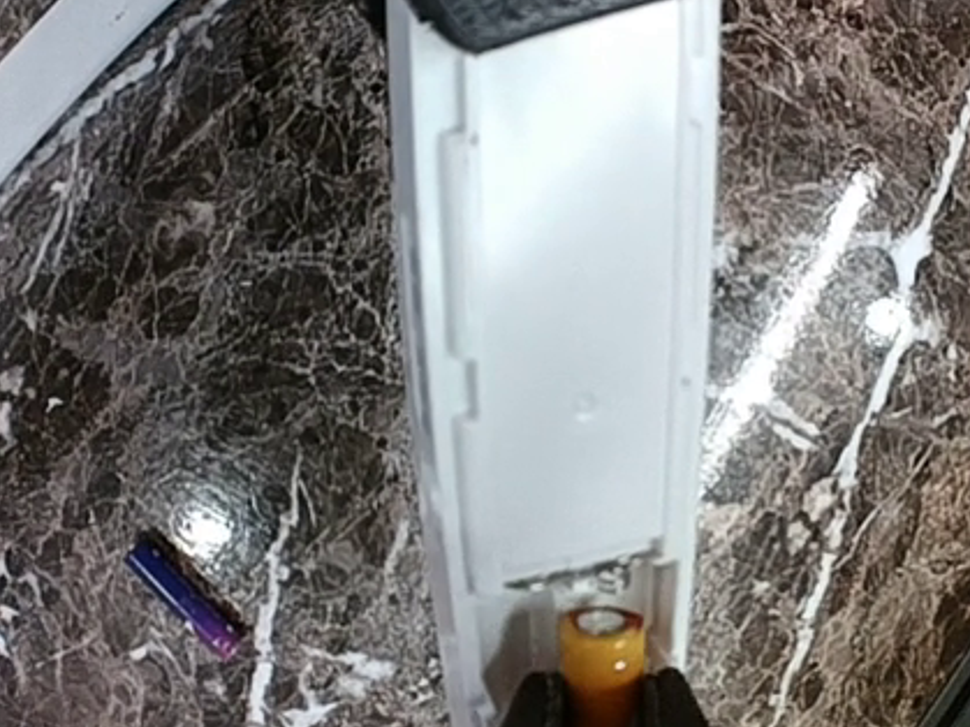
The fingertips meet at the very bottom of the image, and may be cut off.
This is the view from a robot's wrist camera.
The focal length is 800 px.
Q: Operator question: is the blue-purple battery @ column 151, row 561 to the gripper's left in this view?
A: yep
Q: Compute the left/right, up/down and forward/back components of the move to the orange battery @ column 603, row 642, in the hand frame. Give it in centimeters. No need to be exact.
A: left 0 cm, up 2 cm, back 0 cm
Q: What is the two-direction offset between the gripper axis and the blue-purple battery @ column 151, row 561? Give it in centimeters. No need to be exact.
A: left 13 cm, down 7 cm
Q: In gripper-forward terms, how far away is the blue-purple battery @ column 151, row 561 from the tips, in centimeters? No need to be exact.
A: approx. 8 cm
